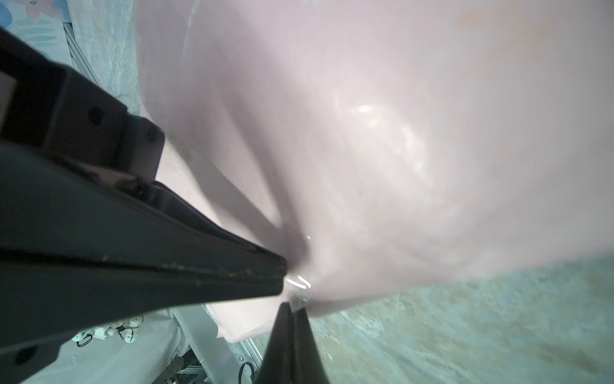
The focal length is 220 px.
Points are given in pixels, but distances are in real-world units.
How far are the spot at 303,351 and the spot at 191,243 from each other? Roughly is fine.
About 5 centimetres
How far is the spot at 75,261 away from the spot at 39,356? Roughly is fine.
About 6 centimetres
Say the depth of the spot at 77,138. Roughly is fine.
About 8 centimetres
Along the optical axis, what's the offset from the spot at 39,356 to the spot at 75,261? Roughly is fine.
About -3 centimetres
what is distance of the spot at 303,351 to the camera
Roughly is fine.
About 7 centimetres
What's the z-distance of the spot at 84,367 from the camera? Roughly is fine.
About 74 centimetres
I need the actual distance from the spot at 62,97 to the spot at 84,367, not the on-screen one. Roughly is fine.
About 110 centimetres
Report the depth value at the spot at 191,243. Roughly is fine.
About 6 centimetres
